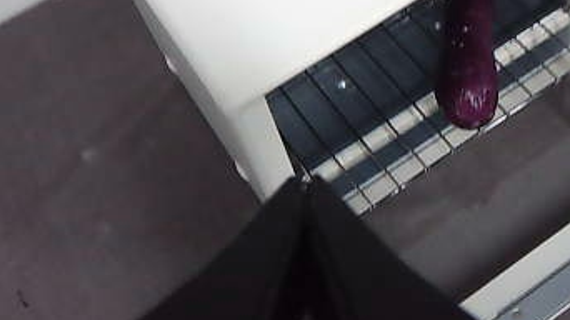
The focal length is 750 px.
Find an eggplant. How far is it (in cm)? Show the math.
Position in the image: (467, 82)
Endpoints: (444, 42), (492, 42)
Size in pixels = 492 - 444 = 48 px
Real size ≈ 3.3 cm
Distance = focal length · real size / size in pixels = 750 · 3.3 / 48 = 51.6 cm
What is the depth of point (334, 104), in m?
0.59
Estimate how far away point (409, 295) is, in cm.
8.9
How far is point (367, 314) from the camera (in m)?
0.08
